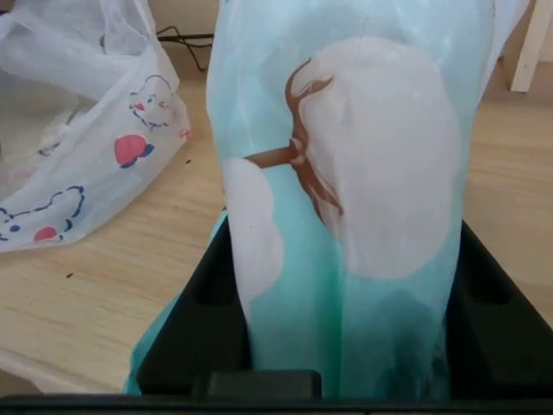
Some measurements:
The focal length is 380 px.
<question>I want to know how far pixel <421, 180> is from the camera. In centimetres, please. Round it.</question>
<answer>7 cm</answer>
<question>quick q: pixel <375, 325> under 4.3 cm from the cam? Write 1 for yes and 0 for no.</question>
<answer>0</answer>
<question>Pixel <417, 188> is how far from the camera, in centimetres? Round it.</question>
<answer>7 cm</answer>
